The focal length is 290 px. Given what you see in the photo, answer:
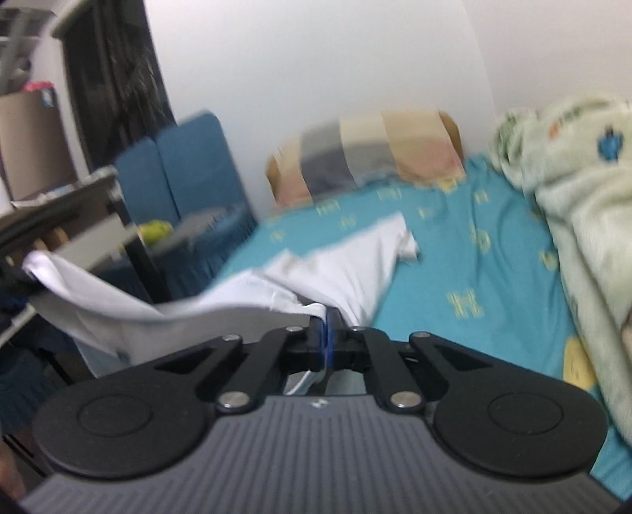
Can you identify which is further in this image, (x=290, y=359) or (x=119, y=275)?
(x=119, y=275)

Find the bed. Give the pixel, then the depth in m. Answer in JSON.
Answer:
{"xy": [454, 253], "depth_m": 0.493}

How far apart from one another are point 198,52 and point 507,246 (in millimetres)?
1539

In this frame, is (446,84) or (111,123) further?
(111,123)

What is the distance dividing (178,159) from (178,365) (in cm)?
149.7

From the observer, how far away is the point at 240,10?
105.4cm

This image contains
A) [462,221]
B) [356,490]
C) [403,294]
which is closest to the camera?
[356,490]

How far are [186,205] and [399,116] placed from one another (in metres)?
1.099

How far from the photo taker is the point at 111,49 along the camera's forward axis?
1227mm

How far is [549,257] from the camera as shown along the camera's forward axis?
366mm

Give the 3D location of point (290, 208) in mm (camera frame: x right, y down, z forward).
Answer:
(-110, -135, 1050)

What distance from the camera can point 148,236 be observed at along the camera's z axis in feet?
3.790

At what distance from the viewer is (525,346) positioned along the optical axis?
26.5 cm

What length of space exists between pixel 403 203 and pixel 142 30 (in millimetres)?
1812

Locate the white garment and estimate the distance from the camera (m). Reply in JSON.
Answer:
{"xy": [340, 261], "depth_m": 0.479}

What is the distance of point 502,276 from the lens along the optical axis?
40.7 centimetres

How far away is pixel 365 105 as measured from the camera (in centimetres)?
119.8

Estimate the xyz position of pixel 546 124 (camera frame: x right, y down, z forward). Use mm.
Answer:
(437, -234, 408)

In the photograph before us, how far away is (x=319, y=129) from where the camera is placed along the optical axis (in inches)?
45.31
